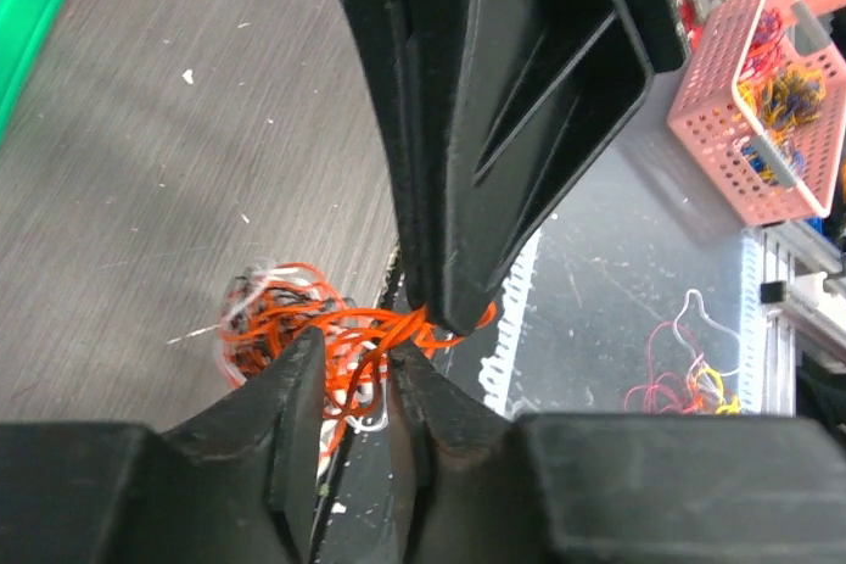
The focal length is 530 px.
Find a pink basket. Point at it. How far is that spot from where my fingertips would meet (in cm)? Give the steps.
Where the fingertips would meet: pixel (352, 338), depth ≈ 14.9 cm
Pink basket: pixel (715, 124), depth ≈ 60.4 cm
Ahead = object depth − fingertip depth = 60.4 − 14.9 = 45.5 cm
Right of the fingertips ≈ 41.3 cm
Down from the fingertips ≈ -19.2 cm
Total distance = √(ahead² + right² + down²) = √(45.5² + 41.3² + (-19.2)²) = 64.4 cm
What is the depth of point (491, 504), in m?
0.05
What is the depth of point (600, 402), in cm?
49.2
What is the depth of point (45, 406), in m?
0.29
